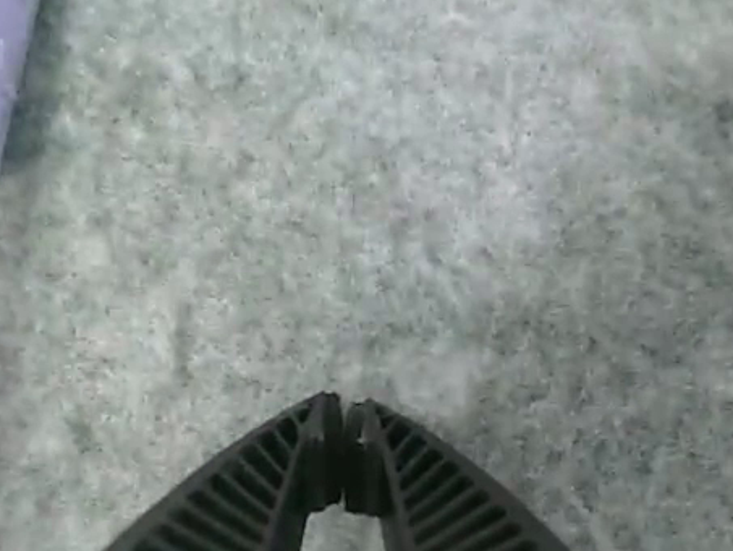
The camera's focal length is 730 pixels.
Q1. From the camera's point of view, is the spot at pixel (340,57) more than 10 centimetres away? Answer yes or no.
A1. yes

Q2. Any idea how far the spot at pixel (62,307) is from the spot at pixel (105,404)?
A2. roughly 2.0 centimetres

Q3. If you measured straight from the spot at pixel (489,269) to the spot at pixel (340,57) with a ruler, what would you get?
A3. roughly 5.3 centimetres

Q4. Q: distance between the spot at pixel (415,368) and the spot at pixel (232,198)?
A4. roughly 4.9 centimetres

